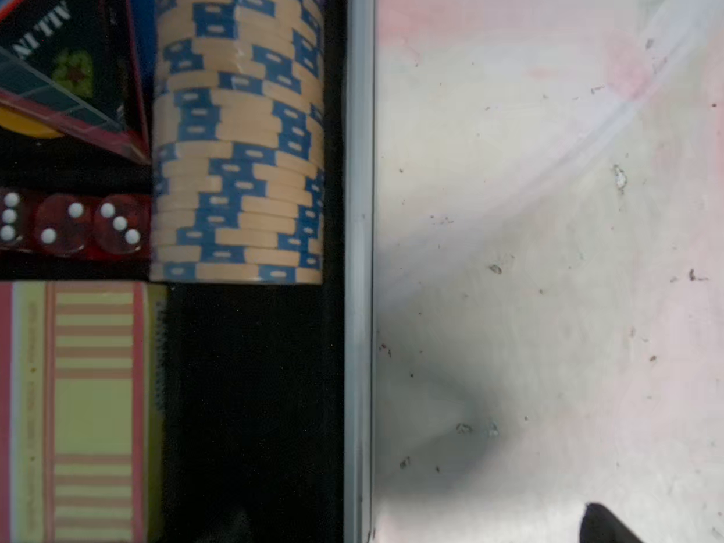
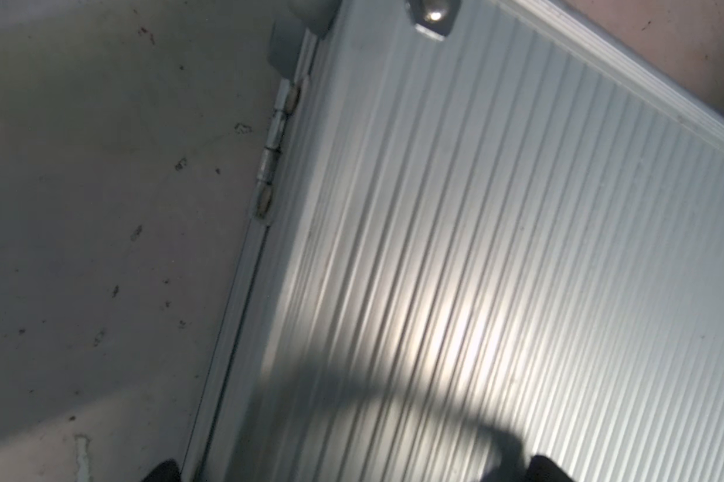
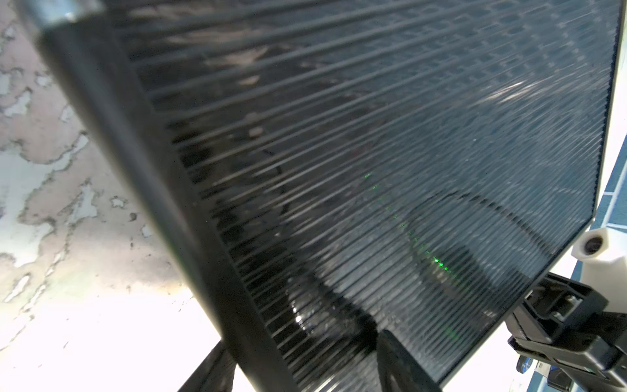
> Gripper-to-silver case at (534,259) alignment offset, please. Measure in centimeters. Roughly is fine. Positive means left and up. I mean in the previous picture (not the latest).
(-4, +4)
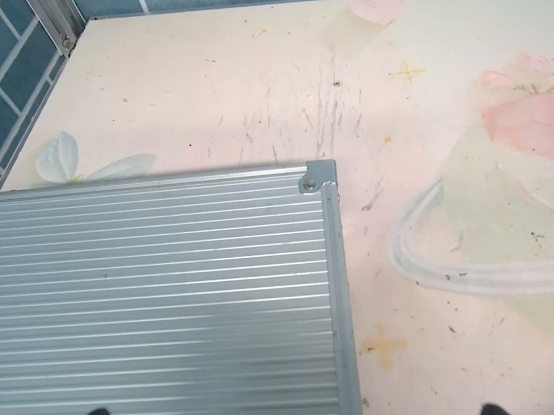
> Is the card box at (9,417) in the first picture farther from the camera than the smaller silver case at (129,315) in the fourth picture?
No.
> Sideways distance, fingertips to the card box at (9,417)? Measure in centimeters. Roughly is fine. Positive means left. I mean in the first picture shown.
+10
